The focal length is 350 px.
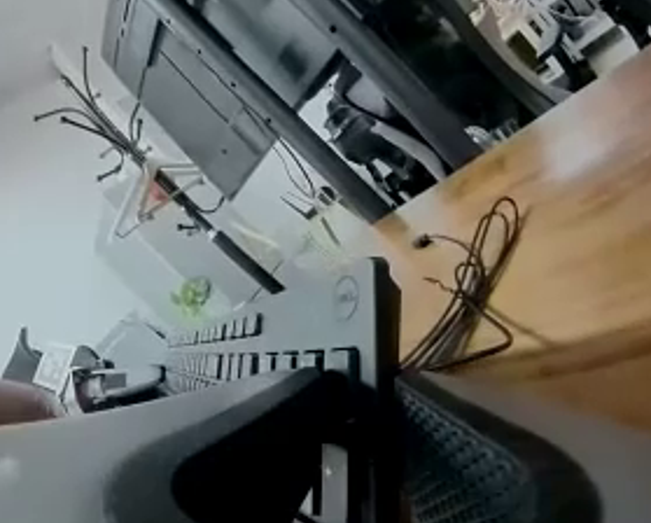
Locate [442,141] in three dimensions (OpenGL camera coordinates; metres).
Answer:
(0.163, 0.167, -0.455)

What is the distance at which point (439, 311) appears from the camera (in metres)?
0.26

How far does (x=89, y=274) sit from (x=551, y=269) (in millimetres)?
2227

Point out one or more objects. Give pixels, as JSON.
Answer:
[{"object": "keyboard", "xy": [246, 349]}]

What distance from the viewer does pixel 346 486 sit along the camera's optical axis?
105 millimetres

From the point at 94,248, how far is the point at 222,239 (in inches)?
49.99

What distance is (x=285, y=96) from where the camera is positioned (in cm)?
64.4

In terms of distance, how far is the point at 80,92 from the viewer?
1007 millimetres

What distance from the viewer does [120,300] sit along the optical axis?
1.88 metres

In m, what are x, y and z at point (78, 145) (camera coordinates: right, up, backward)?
(-1.683, 0.722, -2.059)

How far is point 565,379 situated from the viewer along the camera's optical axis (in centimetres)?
13.9

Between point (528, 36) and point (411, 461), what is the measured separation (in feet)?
7.90

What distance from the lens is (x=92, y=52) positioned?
206.9 centimetres

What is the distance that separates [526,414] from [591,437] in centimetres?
1.7

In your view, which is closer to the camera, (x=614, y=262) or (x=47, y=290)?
(x=614, y=262)

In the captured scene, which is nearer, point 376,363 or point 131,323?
point 376,363

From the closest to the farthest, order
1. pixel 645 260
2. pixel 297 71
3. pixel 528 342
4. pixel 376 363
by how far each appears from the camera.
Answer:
1. pixel 376 363
2. pixel 645 260
3. pixel 528 342
4. pixel 297 71

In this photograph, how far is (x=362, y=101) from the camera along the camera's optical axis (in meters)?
1.12
